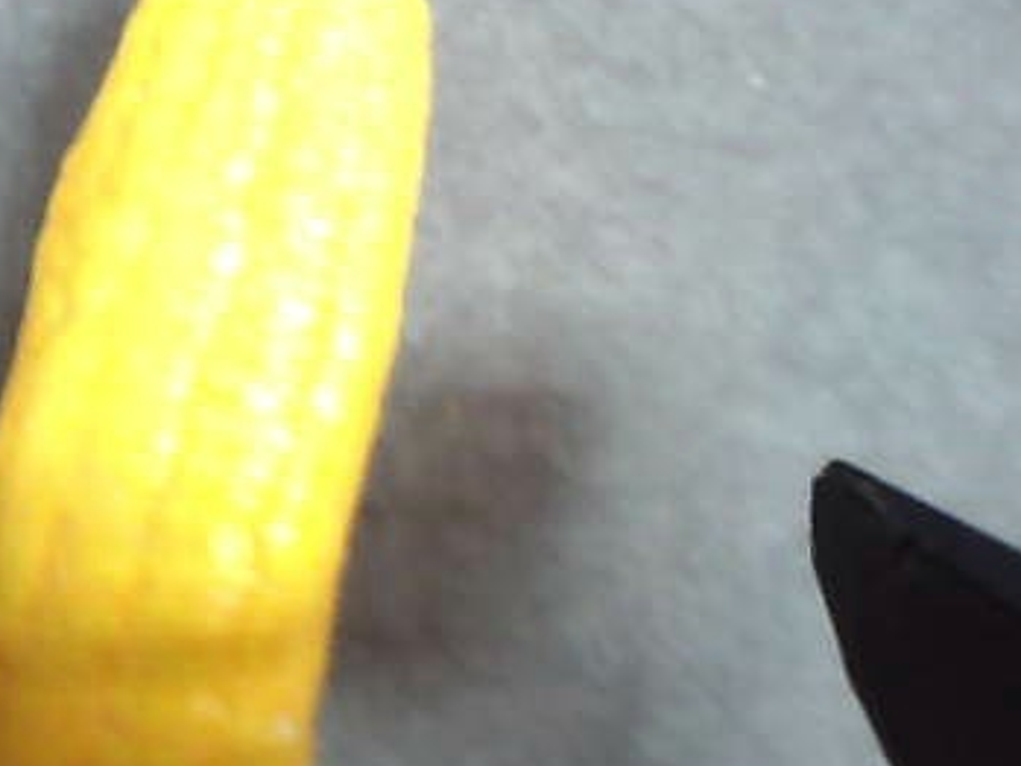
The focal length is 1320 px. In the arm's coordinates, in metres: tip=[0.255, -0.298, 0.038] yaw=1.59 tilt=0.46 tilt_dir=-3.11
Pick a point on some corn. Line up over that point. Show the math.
Corn: pixel (206, 451)
Where the gripper would land: (369, 512)
Error right in the image ~ -0.015 m
Error up in the image ~ 0.006 m
Image right, in the arm's axes = (cos(yaw), sin(yaw)) = (cos(1.59), sin(1.59)) = (-0.019, 1.000)
Image up, in the arm's axes = (-sin(yaw), cos(yaw)) = (-1.000, -0.019)
Move = error right * image right + error up * image up = -0.015 * (-0.019, 1.000) + 0.006 * (-1.000, -0.019) = (-0.006, -0.015) m
Goal = tip + move = (0.255, -0.298) + (-0.006, -0.015) = (0.249, -0.313) m
Length of the move = sqrt((-0.006)**2 + (-0.015)**2) = 0.016 m
Lined up before the move (within 0.02 m)? 0.016 < 0.02, so yes
